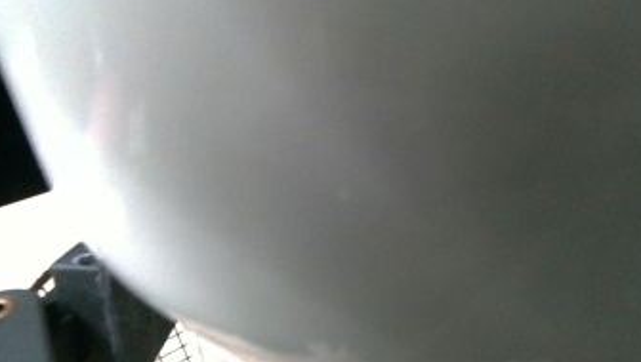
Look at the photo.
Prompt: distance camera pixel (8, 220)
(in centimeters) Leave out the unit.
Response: 41.3

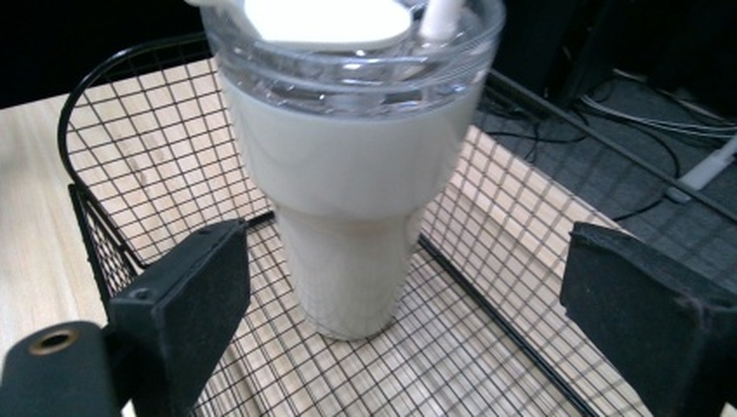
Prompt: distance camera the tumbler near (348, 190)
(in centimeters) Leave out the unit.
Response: 13.2

